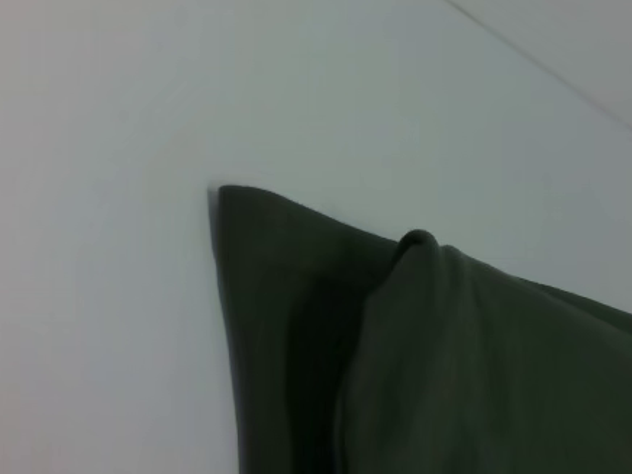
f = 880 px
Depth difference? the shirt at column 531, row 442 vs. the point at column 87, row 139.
Roughly 49 millimetres
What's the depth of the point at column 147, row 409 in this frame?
Roughly 192 millimetres
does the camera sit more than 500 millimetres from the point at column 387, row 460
No
